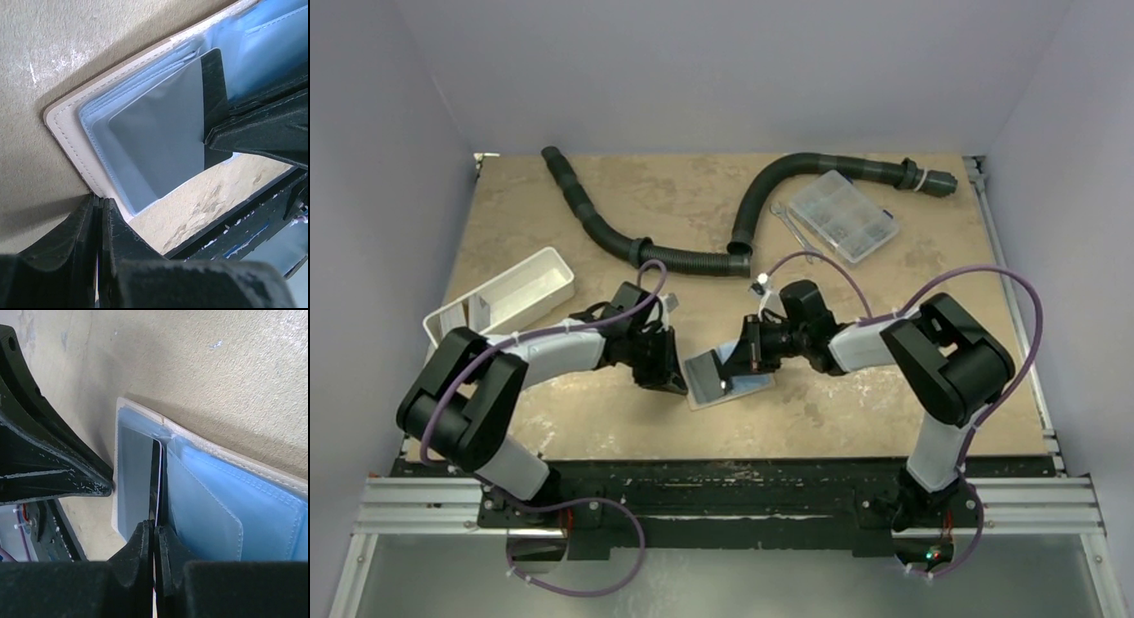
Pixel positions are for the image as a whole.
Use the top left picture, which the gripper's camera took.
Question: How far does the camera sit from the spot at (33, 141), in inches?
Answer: 4.1 in.

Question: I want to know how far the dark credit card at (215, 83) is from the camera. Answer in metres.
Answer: 0.145 m.

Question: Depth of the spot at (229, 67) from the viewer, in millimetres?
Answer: 150 mm.

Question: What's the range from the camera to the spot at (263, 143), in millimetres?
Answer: 155 mm.

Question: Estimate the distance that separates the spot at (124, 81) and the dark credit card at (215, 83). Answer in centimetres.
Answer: 5.1 cm.

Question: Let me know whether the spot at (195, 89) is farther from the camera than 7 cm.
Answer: Yes.

